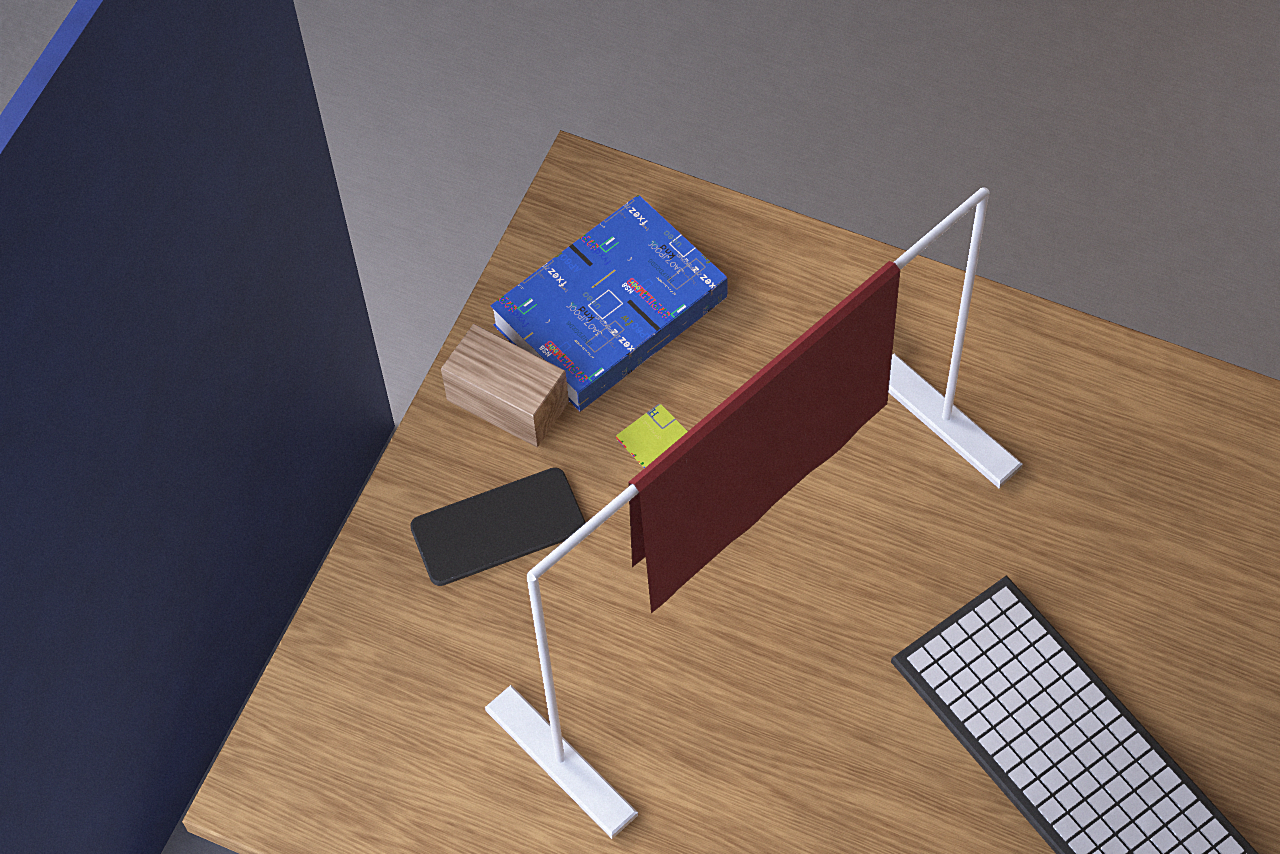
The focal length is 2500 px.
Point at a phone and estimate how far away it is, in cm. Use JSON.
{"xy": [497, 526], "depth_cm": 223.1}
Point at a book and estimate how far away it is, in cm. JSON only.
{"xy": [611, 300], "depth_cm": 230.9}
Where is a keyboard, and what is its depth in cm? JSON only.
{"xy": [1058, 735], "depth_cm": 211.6}
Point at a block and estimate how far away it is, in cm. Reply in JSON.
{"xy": [505, 385], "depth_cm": 224.0}
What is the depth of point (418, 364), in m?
3.293
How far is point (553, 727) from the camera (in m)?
2.049
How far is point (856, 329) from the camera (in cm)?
192.4
